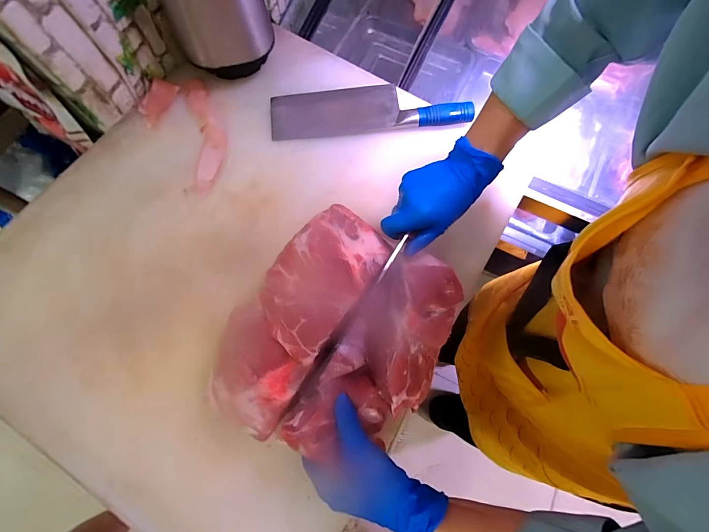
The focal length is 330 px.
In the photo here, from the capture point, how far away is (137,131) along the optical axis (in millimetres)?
504

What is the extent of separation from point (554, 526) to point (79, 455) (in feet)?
1.602

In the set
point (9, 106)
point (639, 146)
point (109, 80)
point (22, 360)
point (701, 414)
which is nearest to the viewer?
point (701, 414)

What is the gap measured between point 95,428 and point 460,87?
41.23 inches

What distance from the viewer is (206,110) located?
1.696 ft

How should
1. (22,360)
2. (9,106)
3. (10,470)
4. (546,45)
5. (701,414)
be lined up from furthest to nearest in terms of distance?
(10,470) → (9,106) → (22,360) → (546,45) → (701,414)

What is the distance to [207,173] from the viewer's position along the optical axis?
491 mm

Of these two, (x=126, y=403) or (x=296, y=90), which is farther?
(x=296, y=90)

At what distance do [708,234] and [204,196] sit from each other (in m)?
0.523

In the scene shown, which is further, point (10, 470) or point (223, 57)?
point (10, 470)

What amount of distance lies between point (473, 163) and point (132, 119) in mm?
512

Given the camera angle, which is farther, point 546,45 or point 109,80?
point 109,80

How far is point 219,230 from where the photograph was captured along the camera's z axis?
1.529 feet

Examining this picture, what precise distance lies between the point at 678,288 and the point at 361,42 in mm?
972

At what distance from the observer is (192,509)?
0.381m

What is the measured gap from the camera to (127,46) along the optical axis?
48.2cm

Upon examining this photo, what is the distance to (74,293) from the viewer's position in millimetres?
407

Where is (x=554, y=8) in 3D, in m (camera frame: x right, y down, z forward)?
(0.177, -0.229, 0.290)

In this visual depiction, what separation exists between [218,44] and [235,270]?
13.00 inches

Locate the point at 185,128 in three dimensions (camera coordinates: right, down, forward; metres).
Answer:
(-0.262, -0.214, 0.508)

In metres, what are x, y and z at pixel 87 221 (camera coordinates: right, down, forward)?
(-0.363, -0.061, 0.444)

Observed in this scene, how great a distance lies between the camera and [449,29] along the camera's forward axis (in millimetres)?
1044

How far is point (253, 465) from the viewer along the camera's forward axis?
1.386 ft
